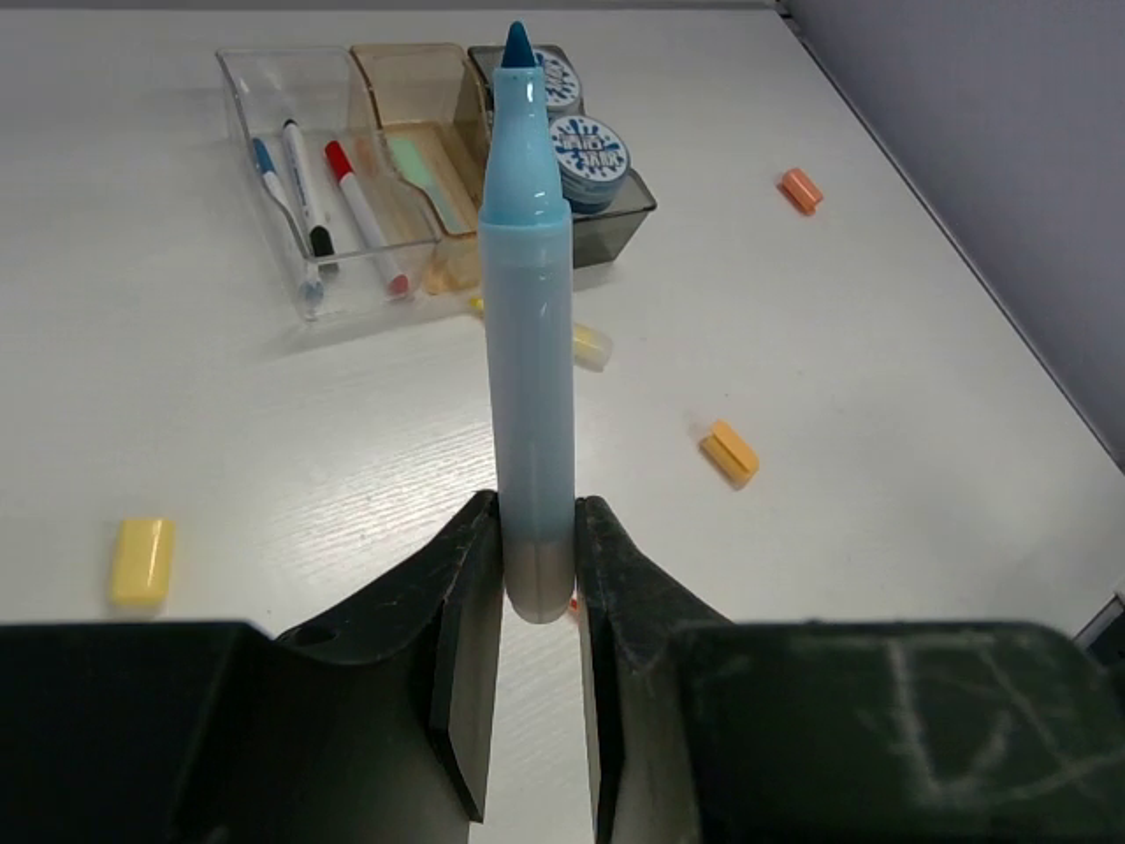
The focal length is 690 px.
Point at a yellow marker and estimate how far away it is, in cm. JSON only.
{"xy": [591, 343], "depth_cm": 47.3}
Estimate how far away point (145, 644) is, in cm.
3.4
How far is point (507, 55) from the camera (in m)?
0.098
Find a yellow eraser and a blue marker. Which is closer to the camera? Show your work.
Yellow eraser: pixel (143, 558), depth: about 31.4 cm
Blue marker: pixel (524, 211), depth: about 9.9 cm
Comparison: 9.9 < 31.4
Closer: blue marker
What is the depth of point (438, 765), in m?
0.062
